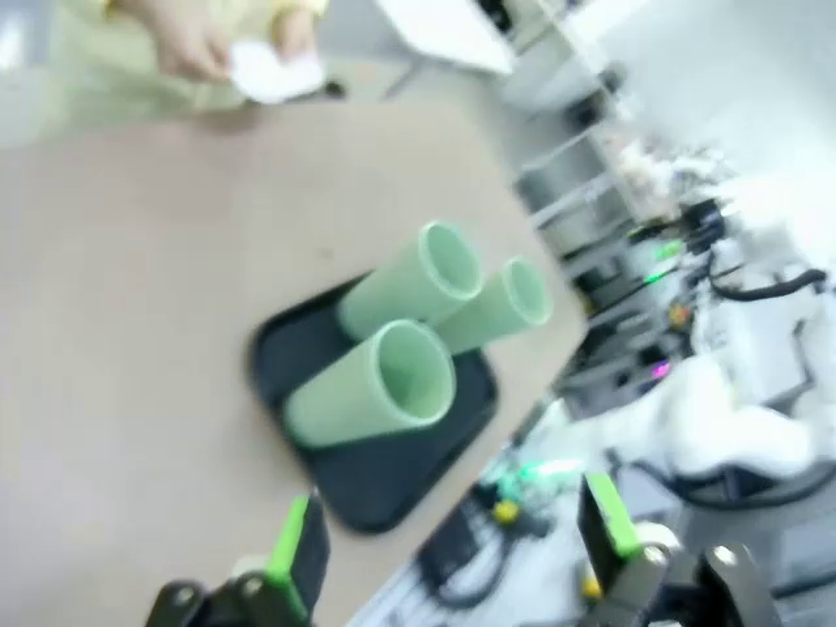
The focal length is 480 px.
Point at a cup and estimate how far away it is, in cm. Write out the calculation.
Position in the image: (344, 404)
Edges: (343, 357), (398, 432)
Apparent span = sqrt((398 - 343)^2 + (432 - 357)^2) = 93 px
True span ≈ 7.7 cm
Depth = focal length * true span / apparent span = 480 * 7.7 / 93 = 39.7 cm
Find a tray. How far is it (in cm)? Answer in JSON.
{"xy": [372, 480], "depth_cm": 50.7}
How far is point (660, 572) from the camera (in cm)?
8.6
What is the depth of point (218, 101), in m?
0.58
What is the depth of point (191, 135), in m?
0.49
